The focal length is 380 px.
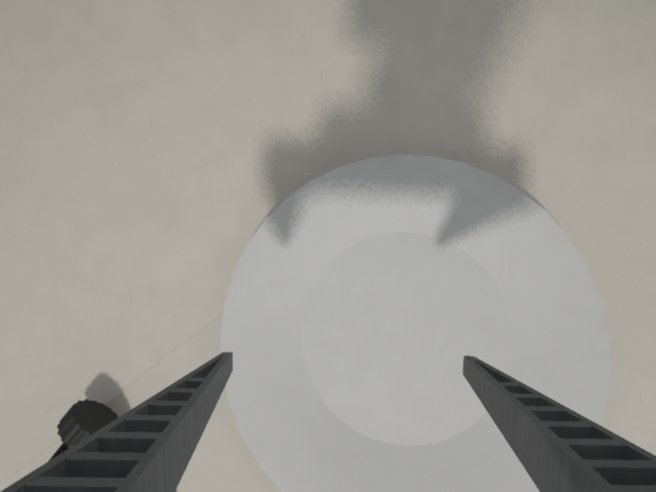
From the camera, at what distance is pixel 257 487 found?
0.903ft

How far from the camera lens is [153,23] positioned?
353 millimetres

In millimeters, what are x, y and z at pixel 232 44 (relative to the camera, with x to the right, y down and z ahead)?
(-85, -179, 342)

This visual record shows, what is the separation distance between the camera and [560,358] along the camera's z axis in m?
0.26

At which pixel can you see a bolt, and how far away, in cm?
(82,422), 26.0 cm

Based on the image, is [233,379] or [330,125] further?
[330,125]

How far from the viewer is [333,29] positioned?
337mm

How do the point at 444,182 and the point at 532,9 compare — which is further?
the point at 532,9

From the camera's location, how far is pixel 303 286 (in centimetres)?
29.2

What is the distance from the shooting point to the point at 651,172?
0.29 metres

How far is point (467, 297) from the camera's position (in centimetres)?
28.3

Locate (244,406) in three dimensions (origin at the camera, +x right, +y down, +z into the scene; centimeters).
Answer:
(-5.8, 11.2, 26.8)

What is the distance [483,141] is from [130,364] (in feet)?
1.08

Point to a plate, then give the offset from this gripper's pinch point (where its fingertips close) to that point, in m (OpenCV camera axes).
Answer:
(399, 324), offset (0.044, 0.006, 0.114)

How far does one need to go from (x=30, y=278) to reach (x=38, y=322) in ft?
0.12

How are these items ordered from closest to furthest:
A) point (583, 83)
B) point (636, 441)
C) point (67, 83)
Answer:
point (636, 441) → point (583, 83) → point (67, 83)

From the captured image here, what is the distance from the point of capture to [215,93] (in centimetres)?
33.5

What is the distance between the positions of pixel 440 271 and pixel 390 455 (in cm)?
13.5

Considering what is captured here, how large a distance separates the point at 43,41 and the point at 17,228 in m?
0.18
